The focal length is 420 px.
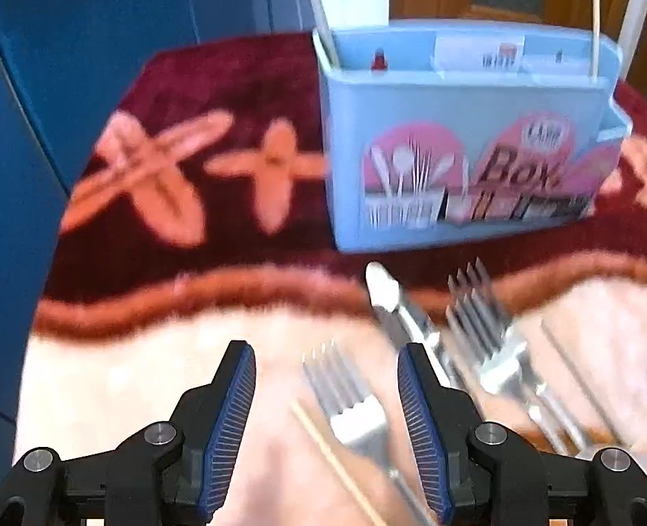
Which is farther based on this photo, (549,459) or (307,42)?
(307,42)

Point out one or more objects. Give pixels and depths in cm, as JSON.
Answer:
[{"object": "blue box", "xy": [469, 157], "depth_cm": 19.5}, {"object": "knife", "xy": [401, 315], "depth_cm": 21.0}]

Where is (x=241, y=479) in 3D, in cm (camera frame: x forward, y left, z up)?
(17.1, 3.7, -9.7)

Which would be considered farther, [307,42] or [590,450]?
[307,42]

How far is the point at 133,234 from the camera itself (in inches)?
10.33

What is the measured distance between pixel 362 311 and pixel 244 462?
0.10 metres

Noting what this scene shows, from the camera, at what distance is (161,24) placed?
714mm

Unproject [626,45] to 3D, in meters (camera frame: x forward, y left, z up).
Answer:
(1.072, -1.072, 0.755)

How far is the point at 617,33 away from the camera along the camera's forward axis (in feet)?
3.49

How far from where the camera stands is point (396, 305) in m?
0.21

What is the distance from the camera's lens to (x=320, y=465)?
17.4cm

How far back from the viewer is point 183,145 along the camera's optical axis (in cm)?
31.5

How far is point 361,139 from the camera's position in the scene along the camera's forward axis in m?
0.19

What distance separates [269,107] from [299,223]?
13.6cm

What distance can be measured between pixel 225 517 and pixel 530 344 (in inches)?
6.73

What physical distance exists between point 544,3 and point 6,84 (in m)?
1.51

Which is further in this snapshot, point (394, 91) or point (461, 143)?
point (461, 143)

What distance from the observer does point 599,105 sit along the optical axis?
0.18 meters
